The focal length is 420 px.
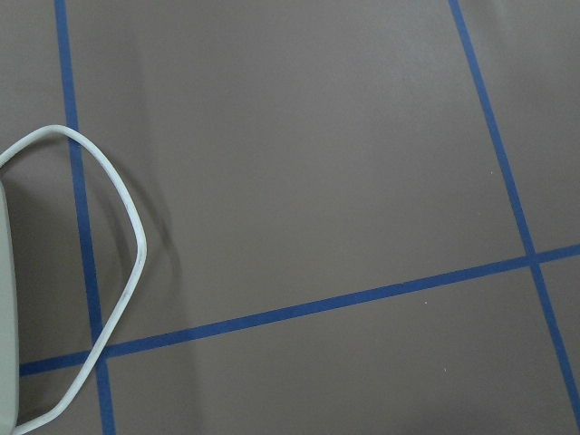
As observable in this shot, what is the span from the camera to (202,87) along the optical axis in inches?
15.89

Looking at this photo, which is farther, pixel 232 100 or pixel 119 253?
pixel 232 100

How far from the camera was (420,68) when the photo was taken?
1.409 feet

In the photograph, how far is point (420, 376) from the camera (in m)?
0.37

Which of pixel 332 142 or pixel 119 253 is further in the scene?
pixel 332 142

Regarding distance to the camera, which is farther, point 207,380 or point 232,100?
point 232,100

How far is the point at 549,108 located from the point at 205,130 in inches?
13.90

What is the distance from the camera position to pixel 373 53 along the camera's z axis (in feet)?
1.40

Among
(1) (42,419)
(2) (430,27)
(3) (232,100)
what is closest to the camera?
(1) (42,419)

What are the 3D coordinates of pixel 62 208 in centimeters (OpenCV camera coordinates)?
(-20.0, -0.9, 37.1)

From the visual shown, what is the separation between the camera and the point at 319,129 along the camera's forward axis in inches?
16.03

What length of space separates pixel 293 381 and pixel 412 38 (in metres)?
0.36

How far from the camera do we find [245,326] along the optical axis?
1.205ft

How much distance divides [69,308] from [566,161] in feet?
1.61

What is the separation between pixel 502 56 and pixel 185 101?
1.085 ft

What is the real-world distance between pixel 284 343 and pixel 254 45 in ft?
0.94

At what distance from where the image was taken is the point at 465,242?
15.75 inches

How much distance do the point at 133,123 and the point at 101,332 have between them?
0.19 m

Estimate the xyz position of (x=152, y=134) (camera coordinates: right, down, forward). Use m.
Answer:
(-0.127, -0.079, 0.391)

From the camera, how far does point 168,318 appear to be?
14.28 inches

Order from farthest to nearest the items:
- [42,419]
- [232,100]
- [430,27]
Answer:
[430,27] > [232,100] > [42,419]

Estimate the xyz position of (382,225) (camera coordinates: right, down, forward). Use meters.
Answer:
(0.087, 0.006, 0.396)

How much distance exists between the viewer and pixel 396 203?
0.40 metres
